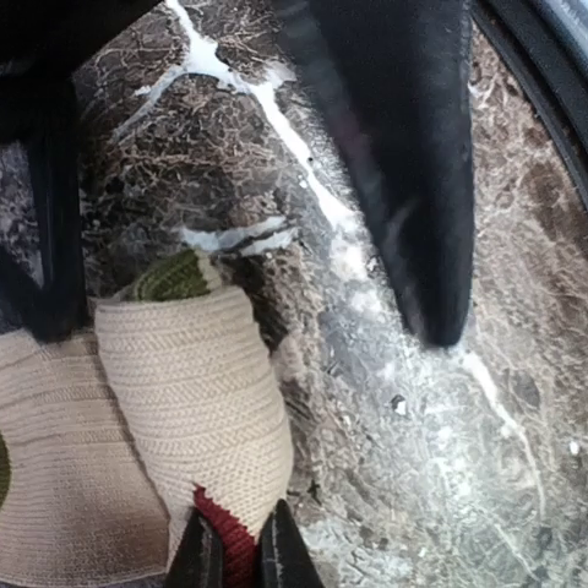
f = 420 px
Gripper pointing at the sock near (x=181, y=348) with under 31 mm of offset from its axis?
nope
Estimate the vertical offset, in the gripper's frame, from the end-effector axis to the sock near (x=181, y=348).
46 mm up
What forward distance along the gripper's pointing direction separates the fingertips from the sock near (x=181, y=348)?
approx. 5 mm
